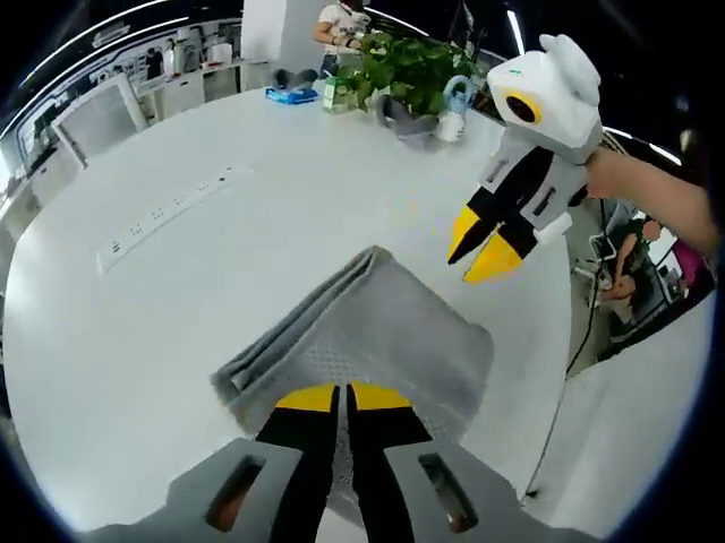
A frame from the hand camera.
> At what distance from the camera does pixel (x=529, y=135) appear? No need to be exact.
117 mm
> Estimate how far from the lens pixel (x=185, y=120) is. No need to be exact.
484 mm
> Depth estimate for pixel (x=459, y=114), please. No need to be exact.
485 mm
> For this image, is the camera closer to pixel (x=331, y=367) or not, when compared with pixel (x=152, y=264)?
yes
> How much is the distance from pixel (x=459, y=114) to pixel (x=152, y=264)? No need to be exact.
717 mm
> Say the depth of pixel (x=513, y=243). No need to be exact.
142 mm
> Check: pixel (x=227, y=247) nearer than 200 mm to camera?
no
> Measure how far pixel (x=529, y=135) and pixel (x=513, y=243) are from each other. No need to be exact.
85 mm
